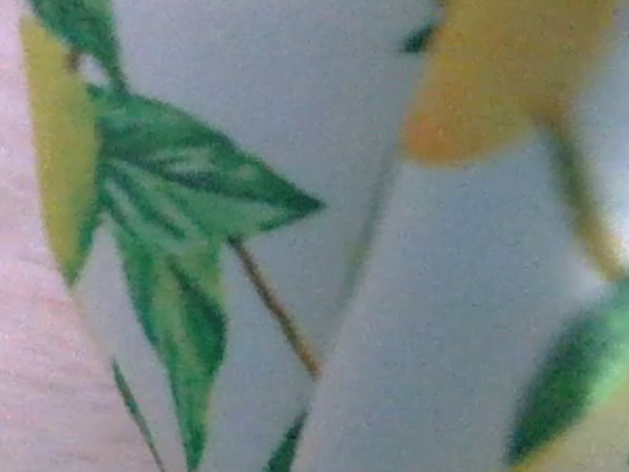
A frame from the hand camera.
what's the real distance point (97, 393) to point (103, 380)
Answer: about 0.1 inches
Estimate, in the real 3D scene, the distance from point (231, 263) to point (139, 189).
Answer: about 0.4 inches
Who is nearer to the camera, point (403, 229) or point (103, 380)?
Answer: point (403, 229)
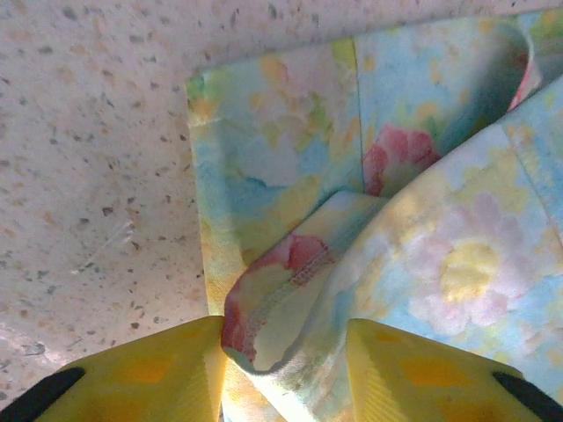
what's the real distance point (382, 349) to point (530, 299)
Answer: about 3.6 inches
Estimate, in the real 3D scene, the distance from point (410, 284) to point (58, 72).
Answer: about 4.8 inches
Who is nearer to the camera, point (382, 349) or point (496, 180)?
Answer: point (382, 349)
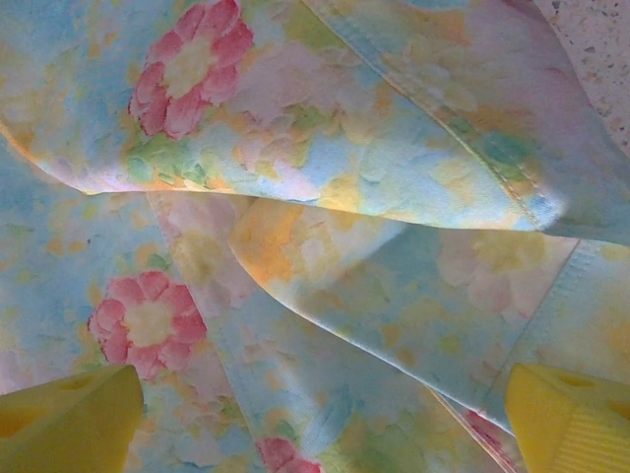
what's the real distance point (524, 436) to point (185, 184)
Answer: about 4.4 inches
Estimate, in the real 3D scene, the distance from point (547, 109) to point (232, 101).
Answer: about 3.2 inches
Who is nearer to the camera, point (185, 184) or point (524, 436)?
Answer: point (524, 436)
